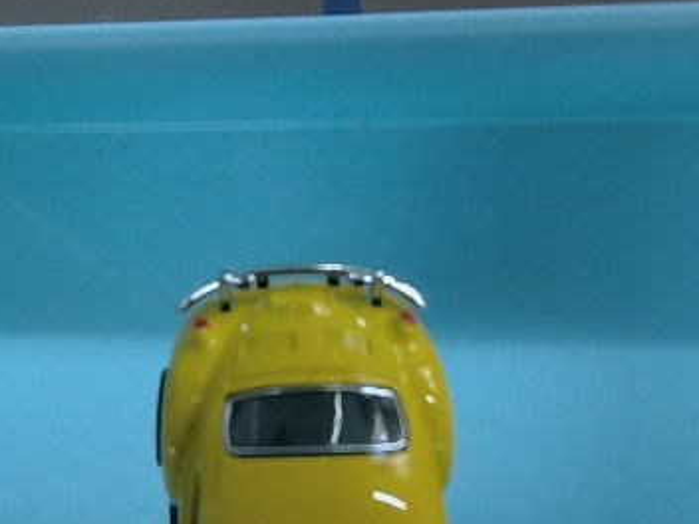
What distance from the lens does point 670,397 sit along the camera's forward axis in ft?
0.853

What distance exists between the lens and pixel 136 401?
26.1 cm

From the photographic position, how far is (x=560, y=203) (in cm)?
25.6

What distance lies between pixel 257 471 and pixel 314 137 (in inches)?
5.69

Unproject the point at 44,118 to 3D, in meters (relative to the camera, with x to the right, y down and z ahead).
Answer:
(-0.082, -0.039, 0.243)

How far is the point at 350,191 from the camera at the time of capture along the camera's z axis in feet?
0.834

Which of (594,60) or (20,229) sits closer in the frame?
(594,60)

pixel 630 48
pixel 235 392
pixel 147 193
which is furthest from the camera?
pixel 147 193

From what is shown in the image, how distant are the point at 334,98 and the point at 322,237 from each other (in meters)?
0.049

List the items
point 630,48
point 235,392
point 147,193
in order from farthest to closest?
point 147,193 → point 630,48 → point 235,392

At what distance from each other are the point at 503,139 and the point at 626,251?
4.4cm

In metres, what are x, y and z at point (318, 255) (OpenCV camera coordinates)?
(-0.009, -0.002, 0.255)

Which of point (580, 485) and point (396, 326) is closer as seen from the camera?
point (396, 326)

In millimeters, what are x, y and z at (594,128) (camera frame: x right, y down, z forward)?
(64, -35, 255)

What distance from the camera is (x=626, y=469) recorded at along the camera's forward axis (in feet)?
0.859

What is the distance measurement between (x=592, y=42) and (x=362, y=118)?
0.092m

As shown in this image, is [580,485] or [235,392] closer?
[235,392]

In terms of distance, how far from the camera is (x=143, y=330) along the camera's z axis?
10.17 inches

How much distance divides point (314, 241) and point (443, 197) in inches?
1.44

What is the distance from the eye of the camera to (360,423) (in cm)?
12.8

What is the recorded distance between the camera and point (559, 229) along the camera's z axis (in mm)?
256

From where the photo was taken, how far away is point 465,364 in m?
0.259

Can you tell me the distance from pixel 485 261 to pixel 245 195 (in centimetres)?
6.8
